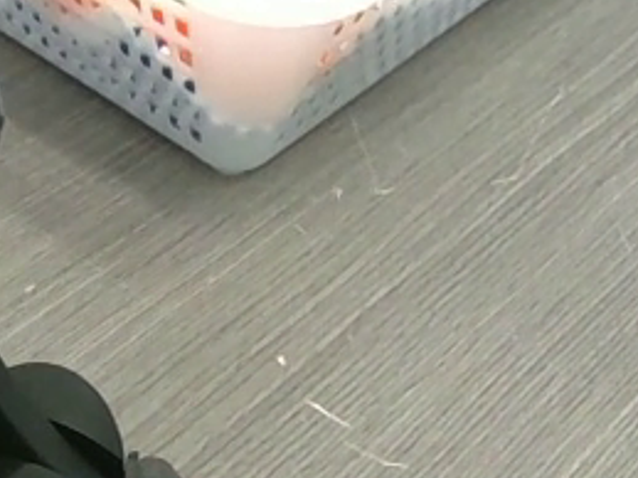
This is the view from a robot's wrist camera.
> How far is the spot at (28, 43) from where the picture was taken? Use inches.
Looks like 17.3 in.
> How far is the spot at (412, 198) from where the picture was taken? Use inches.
Looks like 16.8 in.
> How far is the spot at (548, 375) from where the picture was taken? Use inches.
Looks like 14.8 in.
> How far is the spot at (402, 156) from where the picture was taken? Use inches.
Looks like 17.5 in.
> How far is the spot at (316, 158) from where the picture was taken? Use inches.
Looks like 17.2 in.
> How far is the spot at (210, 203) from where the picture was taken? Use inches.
Looks like 16.1 in.
